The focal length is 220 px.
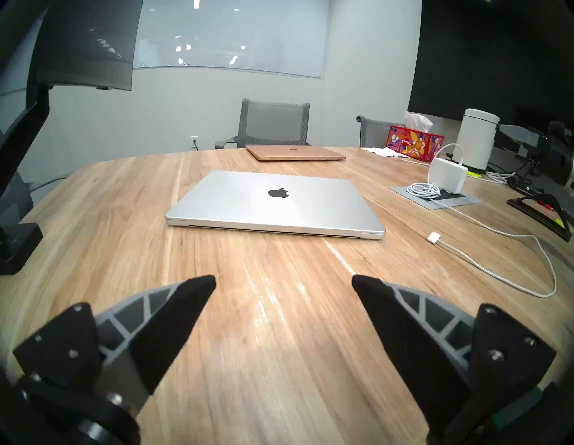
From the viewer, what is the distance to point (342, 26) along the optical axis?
1965mm

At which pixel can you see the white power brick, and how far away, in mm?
(446,174), 520 mm

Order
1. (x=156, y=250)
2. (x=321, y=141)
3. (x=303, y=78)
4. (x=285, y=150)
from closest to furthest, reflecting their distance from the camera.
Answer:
(x=156, y=250) < (x=285, y=150) < (x=303, y=78) < (x=321, y=141)

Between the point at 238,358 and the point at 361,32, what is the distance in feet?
8.824

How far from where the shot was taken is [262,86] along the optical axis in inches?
85.13

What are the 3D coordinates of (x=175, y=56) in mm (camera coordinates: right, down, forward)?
(-1013, -1524, 1752)

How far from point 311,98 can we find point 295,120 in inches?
51.12

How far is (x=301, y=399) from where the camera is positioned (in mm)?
132

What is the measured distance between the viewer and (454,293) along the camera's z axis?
222 millimetres

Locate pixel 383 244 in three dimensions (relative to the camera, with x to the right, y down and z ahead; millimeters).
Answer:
(139, 33, 301)

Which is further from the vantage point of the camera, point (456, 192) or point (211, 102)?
point (211, 102)

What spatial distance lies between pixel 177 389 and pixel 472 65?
155.0cm

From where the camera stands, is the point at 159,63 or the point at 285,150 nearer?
the point at 285,150

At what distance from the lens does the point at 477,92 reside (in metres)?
0.870

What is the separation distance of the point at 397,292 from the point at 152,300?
0.316 ft

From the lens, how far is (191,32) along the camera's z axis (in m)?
1.699

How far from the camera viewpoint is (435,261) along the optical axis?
0.272 meters

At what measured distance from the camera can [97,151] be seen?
1858 mm
